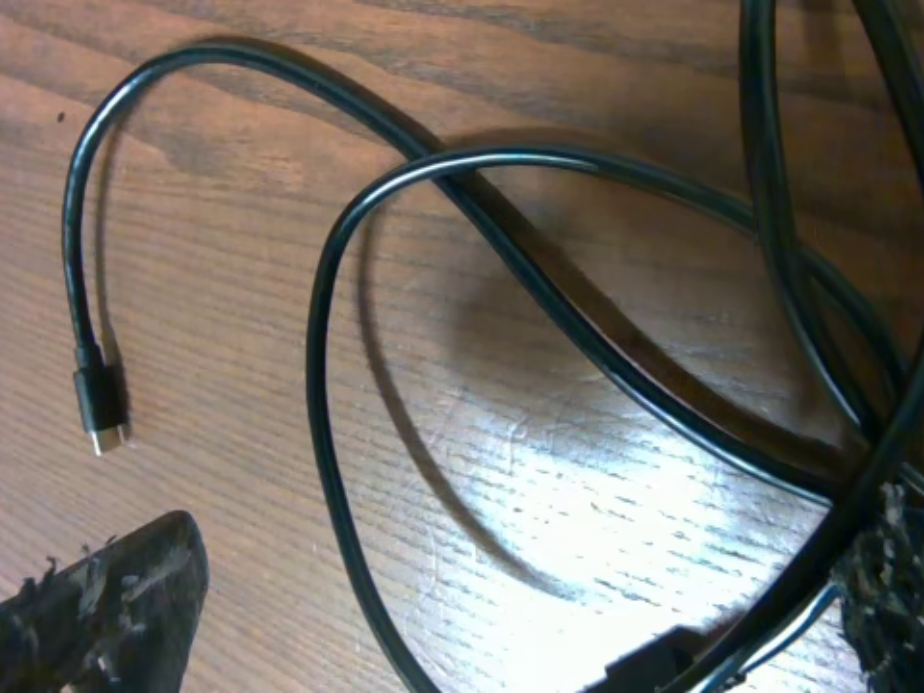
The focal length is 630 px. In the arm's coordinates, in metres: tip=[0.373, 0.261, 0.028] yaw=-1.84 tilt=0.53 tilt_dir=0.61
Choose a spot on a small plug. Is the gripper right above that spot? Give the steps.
Small plug: pixel (102, 407)
Going straight down, the gripper lands at: (574, 498)
Offset right in the image ≈ -0.140 m
Offset up in the image ≈ 0.008 m
Image right, in the arm's axes = (cos(yaw), sin(yaw)) = (cos(-1.84), sin(-1.84)) = (-0.266, -0.964)
Image up, in the arm's axes = (-sin(yaw), cos(yaw)) = (0.964, -0.266)
Move = offset right * image right + offset up * image up = -0.140 * (-0.266, -0.964) + 0.008 * (0.964, -0.266) = (0.045, 0.133) m
Goal = tip + move = (0.373, 0.261) + (0.045, 0.133) = (0.418, 0.394) m
Length of the move = sqrt(0.045^2 + 0.133^2) = 0.140 m
Lined up (within 0.02 m)? 0.140 >= 0.02, so no
